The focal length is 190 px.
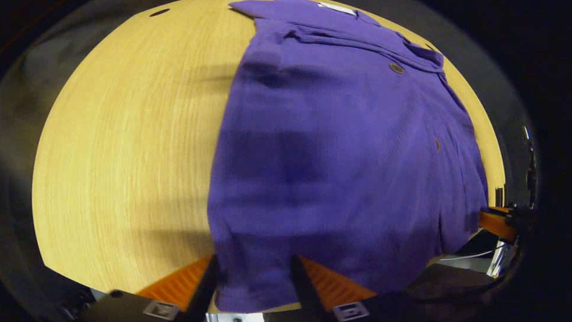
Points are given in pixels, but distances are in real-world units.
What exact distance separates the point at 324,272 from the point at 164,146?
6.60 inches

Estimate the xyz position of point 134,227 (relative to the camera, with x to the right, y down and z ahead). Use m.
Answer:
(-0.130, 0.062, 0.114)

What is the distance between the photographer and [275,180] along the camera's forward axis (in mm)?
138

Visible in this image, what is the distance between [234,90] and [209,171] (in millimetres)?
85

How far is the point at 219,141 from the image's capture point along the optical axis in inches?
5.58

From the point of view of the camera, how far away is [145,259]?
4.22 inches

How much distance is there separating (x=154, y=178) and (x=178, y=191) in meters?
0.03

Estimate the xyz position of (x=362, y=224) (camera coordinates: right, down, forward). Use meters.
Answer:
(0.065, 0.056, 0.137)

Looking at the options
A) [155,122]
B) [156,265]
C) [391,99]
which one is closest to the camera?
[156,265]

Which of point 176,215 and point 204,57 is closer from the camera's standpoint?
point 176,215

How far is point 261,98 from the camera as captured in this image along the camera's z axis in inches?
6.09

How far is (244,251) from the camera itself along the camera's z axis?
0.12 metres

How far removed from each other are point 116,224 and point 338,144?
8.51 inches

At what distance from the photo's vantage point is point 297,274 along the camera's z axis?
103 mm

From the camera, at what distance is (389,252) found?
0.441 feet

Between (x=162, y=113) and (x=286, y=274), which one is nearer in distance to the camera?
(x=286, y=274)

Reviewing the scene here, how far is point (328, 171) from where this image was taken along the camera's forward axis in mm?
146

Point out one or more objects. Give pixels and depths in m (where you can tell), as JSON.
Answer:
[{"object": "white neck label", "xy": [337, 8]}, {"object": "purple button-front garment", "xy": [344, 146], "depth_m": 0.154}]
